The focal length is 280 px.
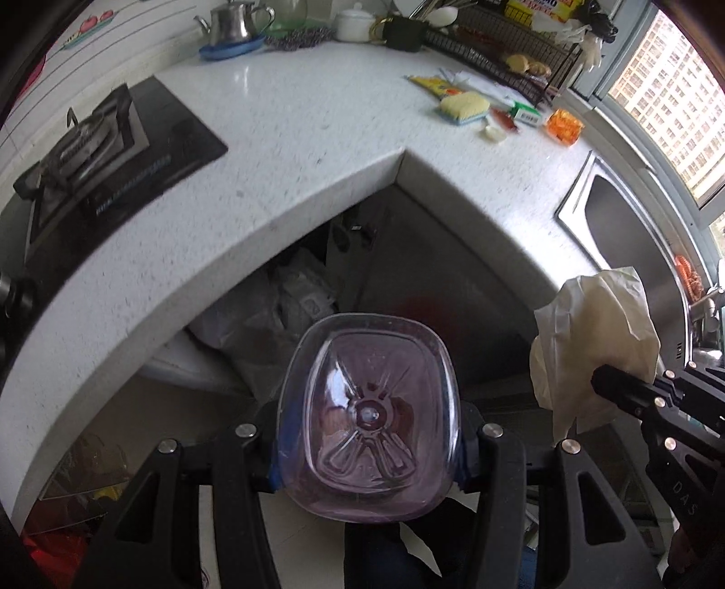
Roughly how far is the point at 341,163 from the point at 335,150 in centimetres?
2.0

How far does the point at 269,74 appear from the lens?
0.28 m

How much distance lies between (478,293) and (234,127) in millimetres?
337

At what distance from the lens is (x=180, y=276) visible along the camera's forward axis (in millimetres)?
160

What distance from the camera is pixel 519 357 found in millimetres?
337

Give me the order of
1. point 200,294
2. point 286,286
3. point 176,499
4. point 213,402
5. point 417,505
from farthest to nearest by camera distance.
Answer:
point 213,402, point 286,286, point 200,294, point 417,505, point 176,499

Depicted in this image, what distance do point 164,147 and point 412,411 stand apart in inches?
12.46

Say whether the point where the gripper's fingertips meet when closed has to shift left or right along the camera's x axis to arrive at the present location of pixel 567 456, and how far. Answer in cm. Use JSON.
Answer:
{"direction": "right", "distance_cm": 6.1}

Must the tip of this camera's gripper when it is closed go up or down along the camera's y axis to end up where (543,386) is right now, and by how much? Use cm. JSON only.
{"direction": "down", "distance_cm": 2.6}

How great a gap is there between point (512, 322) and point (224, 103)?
0.45 metres

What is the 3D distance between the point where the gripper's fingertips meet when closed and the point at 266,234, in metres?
0.13

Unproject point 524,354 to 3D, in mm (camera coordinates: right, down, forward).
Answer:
(211, 67, 324)

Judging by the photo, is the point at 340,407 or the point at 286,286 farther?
the point at 286,286

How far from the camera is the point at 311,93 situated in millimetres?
265

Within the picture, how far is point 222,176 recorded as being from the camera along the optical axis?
196 millimetres

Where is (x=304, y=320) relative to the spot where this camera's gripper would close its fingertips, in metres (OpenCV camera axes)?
(-0.170, 0.010, 0.624)

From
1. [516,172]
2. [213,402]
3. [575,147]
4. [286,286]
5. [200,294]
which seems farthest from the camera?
[213,402]

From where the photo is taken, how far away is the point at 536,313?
17.4cm

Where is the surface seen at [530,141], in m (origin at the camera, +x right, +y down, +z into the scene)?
(0.253, -0.250, 0.317)

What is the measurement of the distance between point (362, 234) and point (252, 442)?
39.1 centimetres

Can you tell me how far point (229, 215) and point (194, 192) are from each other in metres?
0.05

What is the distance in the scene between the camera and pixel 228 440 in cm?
7.0

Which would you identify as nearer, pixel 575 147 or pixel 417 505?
pixel 417 505

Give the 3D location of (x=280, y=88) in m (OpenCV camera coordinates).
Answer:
(-0.110, -0.278, 0.264)

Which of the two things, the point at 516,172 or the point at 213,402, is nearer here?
the point at 516,172

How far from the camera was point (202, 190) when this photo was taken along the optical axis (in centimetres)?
18.7

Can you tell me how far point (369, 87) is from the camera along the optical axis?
0.29 metres
